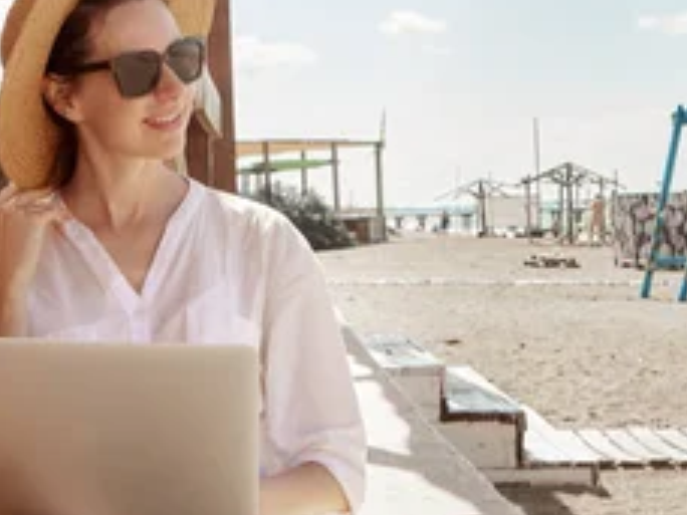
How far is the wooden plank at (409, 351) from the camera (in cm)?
610.5
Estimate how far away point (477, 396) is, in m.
5.541
